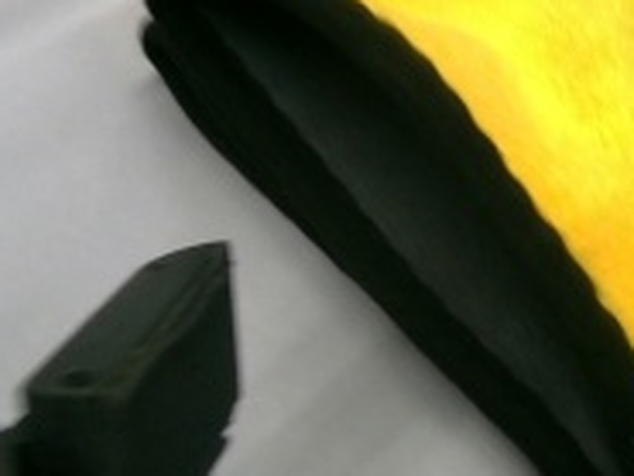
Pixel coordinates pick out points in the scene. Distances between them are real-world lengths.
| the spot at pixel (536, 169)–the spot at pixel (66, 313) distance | 10.5cm |
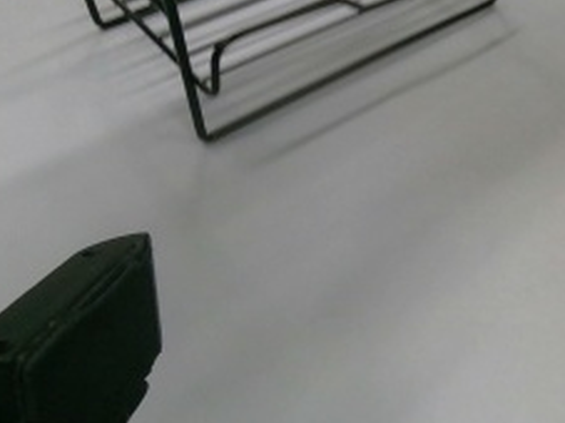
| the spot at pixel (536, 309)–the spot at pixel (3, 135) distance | 23.6cm |
